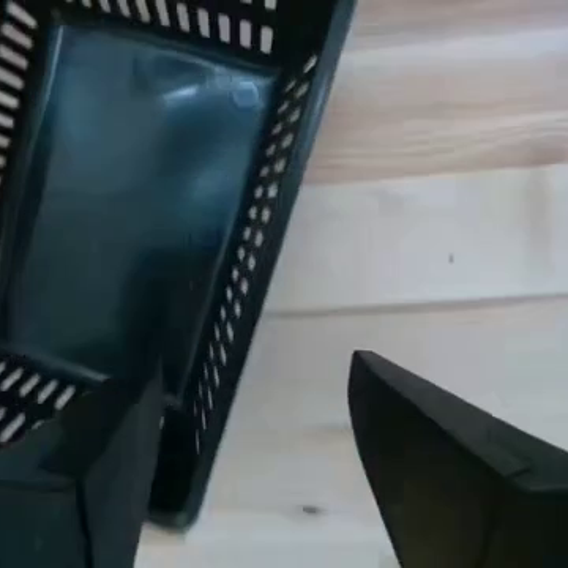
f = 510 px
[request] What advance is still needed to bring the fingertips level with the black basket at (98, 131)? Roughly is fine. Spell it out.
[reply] ninety-two millimetres
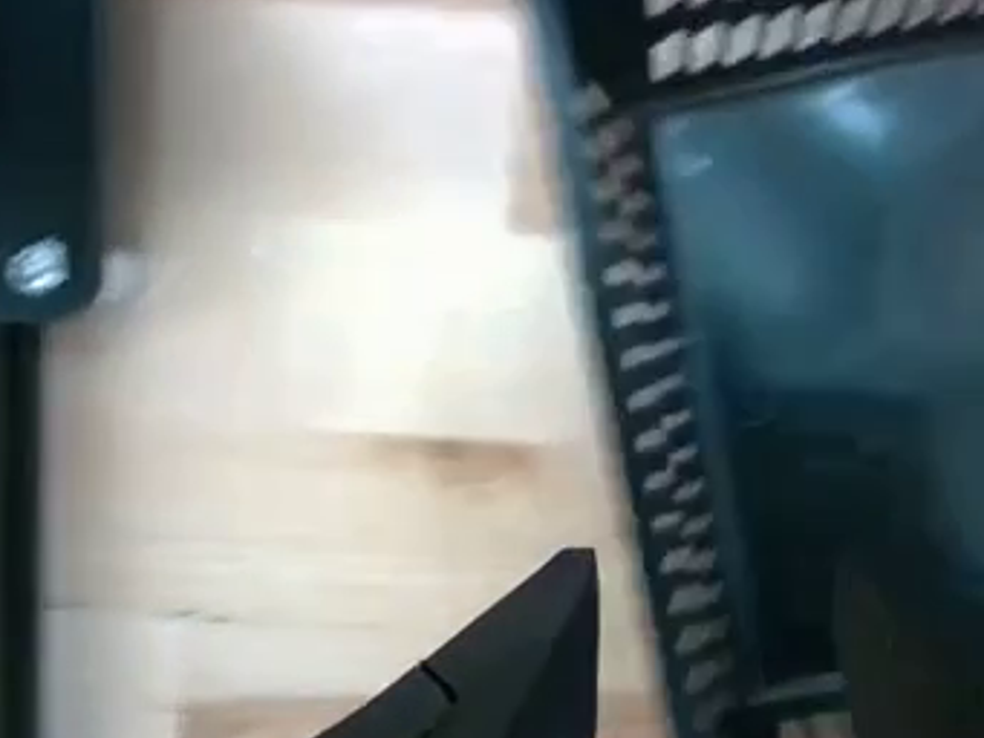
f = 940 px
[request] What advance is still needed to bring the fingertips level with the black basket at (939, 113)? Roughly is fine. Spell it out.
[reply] one hundred two millimetres
